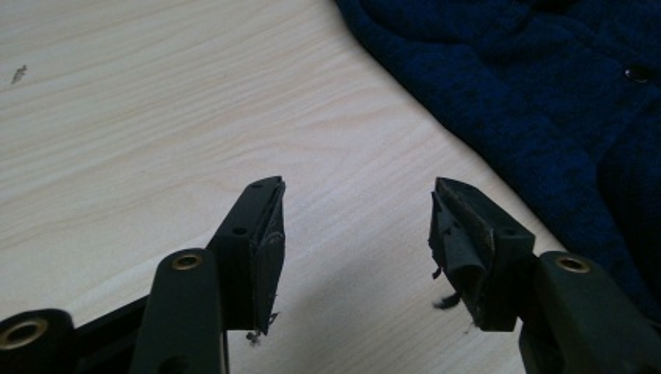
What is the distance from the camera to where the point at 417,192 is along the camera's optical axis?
152 millimetres

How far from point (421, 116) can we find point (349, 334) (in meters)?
0.11

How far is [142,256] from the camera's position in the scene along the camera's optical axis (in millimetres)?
137

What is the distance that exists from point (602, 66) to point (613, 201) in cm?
8.4

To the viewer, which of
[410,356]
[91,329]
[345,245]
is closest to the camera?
[91,329]

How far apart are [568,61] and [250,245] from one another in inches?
7.76

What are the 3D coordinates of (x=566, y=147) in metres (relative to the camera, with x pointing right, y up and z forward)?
(0.105, 0.018, 0.149)

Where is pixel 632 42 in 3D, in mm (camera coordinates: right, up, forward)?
(173, 83, 193)

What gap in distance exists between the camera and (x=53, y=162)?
16.1 cm

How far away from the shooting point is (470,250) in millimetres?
79

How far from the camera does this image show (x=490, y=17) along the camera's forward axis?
189 millimetres

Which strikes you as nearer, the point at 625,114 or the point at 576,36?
the point at 625,114

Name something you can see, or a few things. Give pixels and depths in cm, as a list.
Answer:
- small button (636,74): 17.1 cm
- navy garment (546,94): 16.9 cm

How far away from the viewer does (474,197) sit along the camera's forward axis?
87 mm

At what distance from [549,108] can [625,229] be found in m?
0.06

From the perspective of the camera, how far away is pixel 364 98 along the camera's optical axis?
0.18 m

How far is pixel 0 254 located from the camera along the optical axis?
0.449ft

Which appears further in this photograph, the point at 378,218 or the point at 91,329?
the point at 378,218
